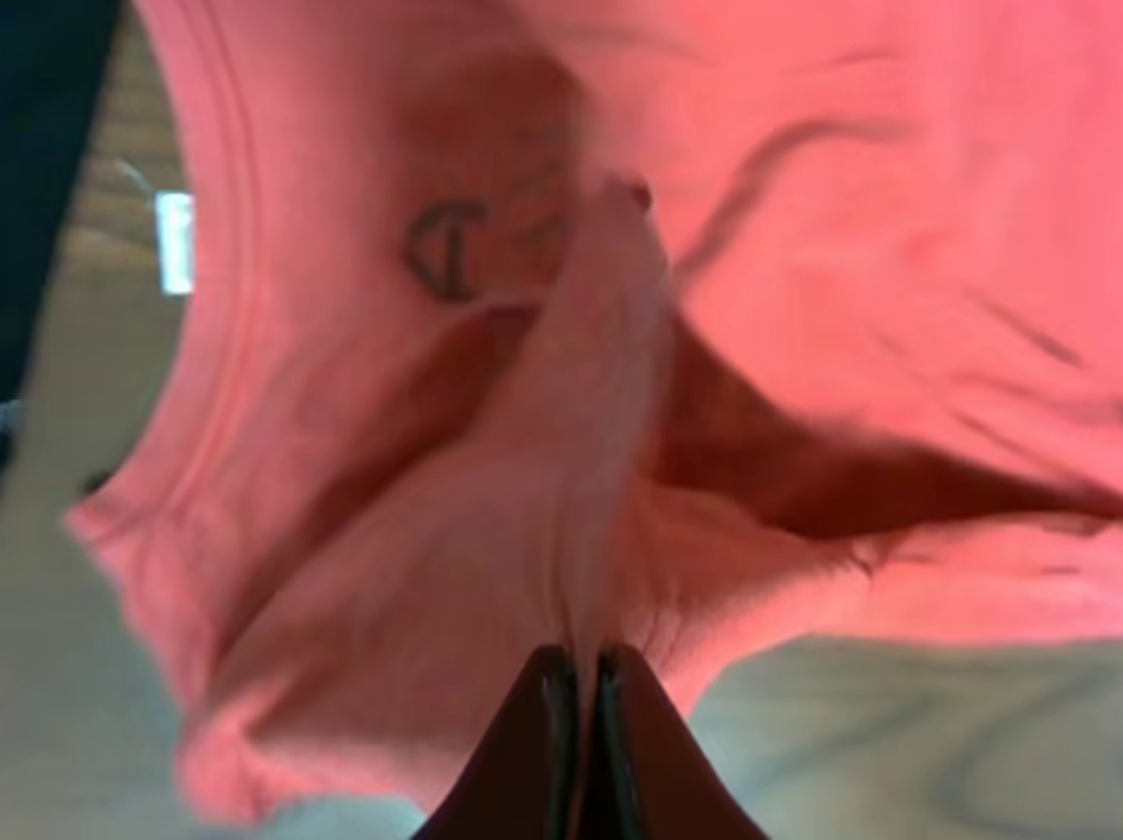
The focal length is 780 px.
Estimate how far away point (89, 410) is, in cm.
25.4
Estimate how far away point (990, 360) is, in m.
0.311
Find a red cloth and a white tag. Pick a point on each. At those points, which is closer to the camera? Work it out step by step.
Red cloth: pixel (935, 410), depth ≈ 30.9 cm
White tag: pixel (175, 202), depth ≈ 25.6 cm
Comparison: 25.6 < 30.9
Closer to the camera: white tag
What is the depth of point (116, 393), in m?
0.256
